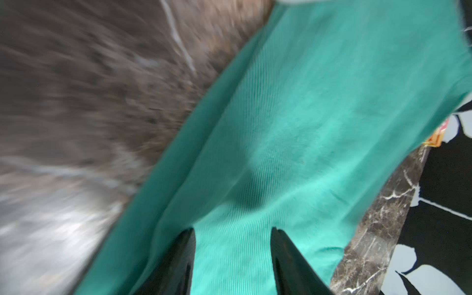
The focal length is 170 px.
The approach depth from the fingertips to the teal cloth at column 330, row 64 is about 49 mm.
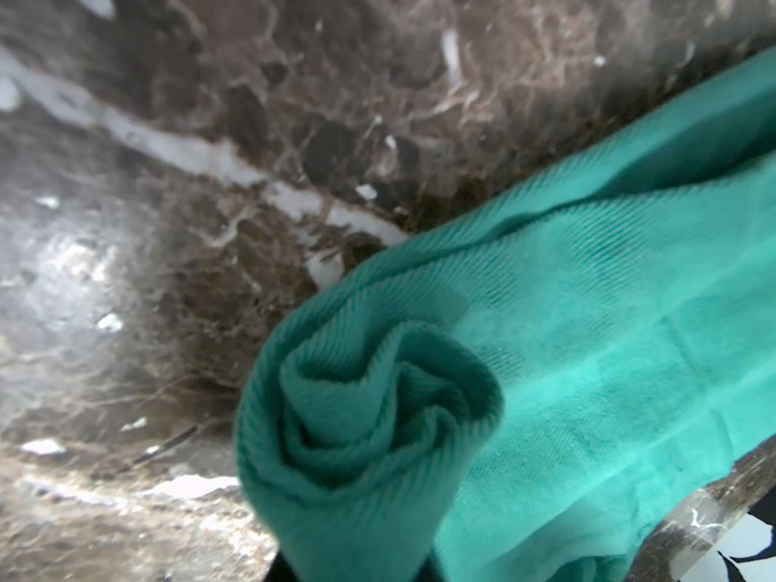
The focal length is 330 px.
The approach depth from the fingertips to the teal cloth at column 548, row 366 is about 16 mm.
